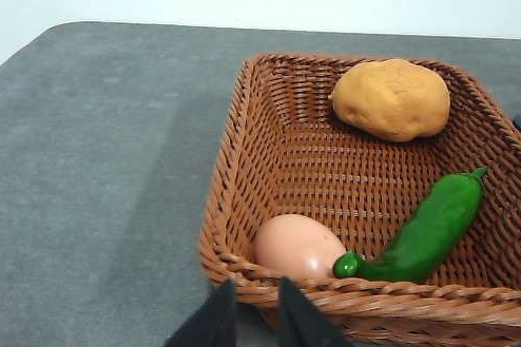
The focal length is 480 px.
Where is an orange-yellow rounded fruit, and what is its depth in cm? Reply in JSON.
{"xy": [393, 98], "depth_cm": 37.0}
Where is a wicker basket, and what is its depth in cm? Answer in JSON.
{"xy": [474, 301], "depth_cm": 19.8}
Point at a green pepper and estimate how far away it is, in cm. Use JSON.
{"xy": [426, 239], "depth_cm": 26.6}
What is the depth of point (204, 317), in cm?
9.9
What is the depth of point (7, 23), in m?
0.688
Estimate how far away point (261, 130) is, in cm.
35.8
